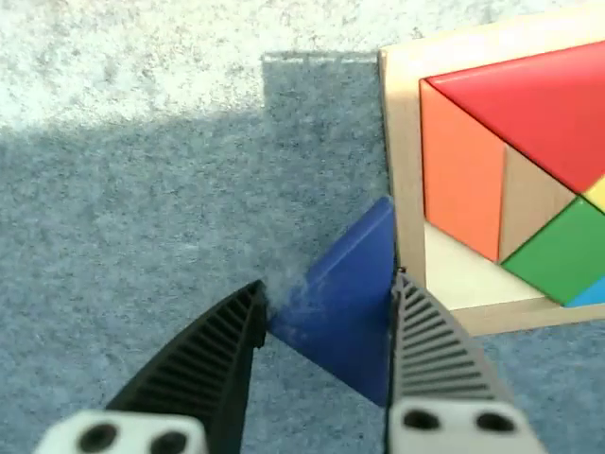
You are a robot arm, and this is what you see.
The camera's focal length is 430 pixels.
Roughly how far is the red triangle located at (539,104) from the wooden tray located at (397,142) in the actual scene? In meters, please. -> ~0.042m.
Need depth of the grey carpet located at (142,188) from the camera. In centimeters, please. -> ~15.6cm.
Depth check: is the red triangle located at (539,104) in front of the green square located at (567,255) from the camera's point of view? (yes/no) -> Yes.
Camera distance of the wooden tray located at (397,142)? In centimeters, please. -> ~13.6cm.
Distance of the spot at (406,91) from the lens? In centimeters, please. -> ~12.7cm.
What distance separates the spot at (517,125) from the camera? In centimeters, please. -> ~13.2cm.
